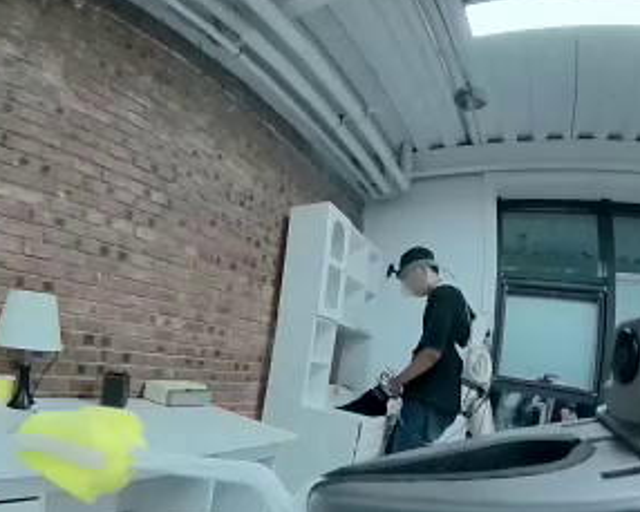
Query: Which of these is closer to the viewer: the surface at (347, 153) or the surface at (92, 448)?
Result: surface at (92, 448)
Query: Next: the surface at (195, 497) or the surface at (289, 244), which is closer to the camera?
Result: surface at (195, 497)
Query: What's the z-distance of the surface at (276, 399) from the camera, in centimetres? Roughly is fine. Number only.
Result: 176
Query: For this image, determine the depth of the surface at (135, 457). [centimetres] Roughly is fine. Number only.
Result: 12
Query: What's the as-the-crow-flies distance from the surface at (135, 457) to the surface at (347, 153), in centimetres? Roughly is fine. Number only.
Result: 272
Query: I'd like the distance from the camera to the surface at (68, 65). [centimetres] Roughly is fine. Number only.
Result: 104
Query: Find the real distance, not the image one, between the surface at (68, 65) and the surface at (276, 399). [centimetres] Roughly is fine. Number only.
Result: 185
